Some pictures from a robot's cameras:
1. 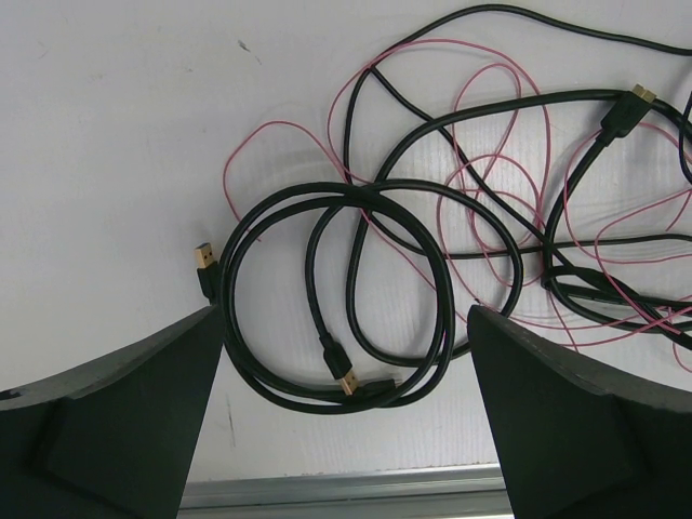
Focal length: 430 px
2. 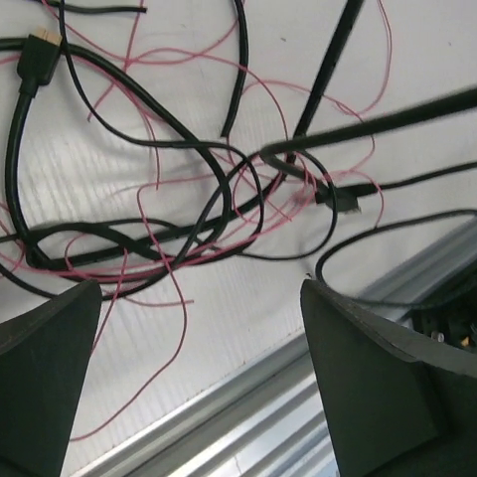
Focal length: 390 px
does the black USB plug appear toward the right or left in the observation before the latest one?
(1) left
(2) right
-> (2)
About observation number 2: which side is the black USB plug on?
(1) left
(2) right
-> (1)
